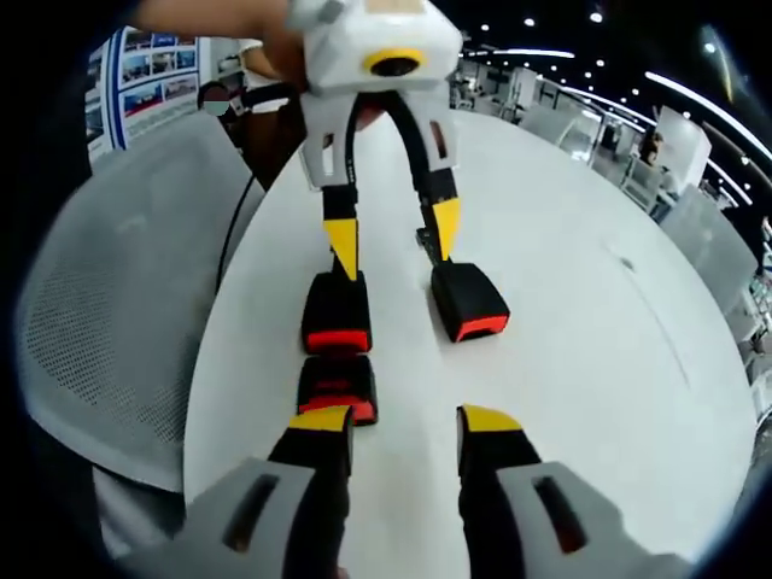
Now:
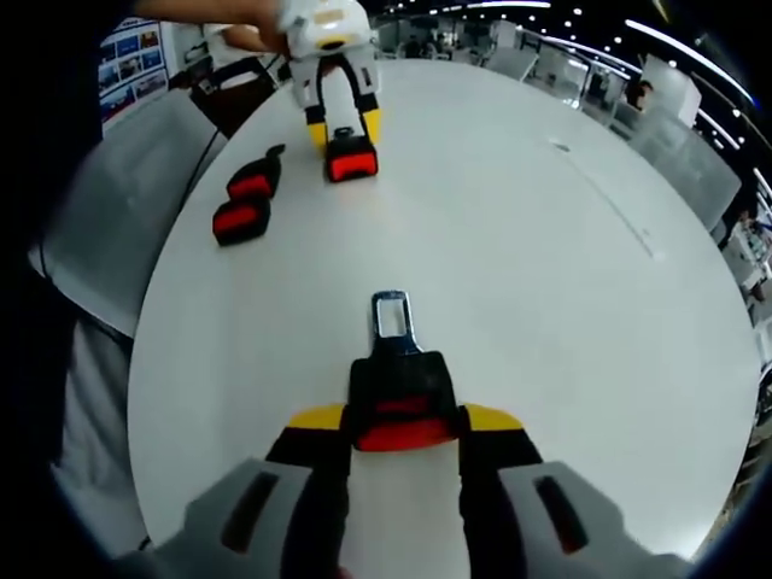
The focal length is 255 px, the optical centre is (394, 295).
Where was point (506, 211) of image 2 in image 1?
[604, 382]
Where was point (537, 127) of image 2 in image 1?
[600, 230]
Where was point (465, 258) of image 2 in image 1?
[578, 449]
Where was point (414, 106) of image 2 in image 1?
[490, 195]
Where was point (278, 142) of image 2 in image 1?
hidden
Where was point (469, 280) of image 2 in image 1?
[580, 471]
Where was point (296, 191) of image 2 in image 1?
[398, 343]
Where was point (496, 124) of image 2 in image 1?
[571, 233]
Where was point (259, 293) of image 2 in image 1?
[389, 506]
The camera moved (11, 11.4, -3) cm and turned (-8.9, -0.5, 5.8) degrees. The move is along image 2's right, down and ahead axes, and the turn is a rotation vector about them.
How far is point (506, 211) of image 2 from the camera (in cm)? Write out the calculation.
Same point in image 1: (604, 382)
Lens distortion: too large to triangulate
Depth ≈ 21.3 cm
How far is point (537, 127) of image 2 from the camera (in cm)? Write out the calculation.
Same point in image 1: (600, 230)
Lens distortion: too large to triangulate
Depth ≈ 37.8 cm
